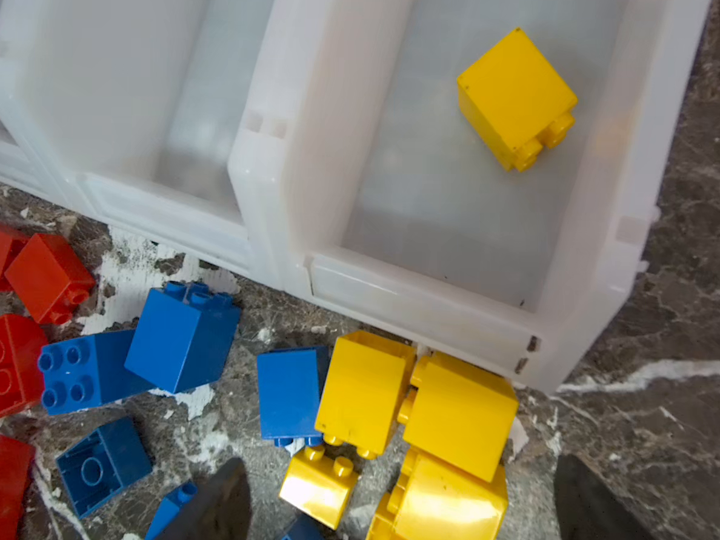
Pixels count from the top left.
To set a sponge in the same half of the image as the blue brick located at [105, 462], should the robot put it in the left or right half?
Answer:
Left.
If this picture were projected onto a screen, which side would the yellow lego located at [517, 101] be on for the audience in front: left or right?
Answer:
Right.
Sliding a ruler held flat across the picture from its bottom edge upward, which of the blue brick located at [105, 462] or the yellow lego located at [517, 101] does the ruler reach first?
Answer:
The blue brick.
If the arms must not cross, with one working from the image's left and the other from its right, which object goes to the left arm, the yellow lego located at [517, 101] or the yellow brick located at [319, 482]?
Answer:
The yellow brick.
If this photo were rotated 180 degrees, which side would the blue brick located at [105, 462] be on, left or right?
Answer:
Right.
